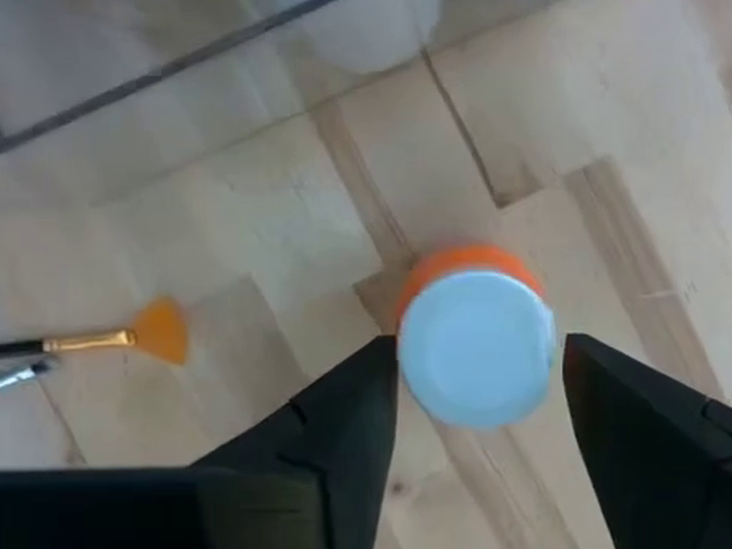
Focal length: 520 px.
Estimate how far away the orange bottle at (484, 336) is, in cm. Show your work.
Real span ≈ 2.8 cm
Edge pixels: (396, 336), (555, 336)
Span in pixels = 555 - 396 = 159 px
Distance from the camera = focal length × real span / span in pixels = 520 × 2.8 / 159 = 9.2 cm
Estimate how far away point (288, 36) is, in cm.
17.7
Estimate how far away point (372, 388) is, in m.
0.080
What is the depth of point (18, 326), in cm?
18.6
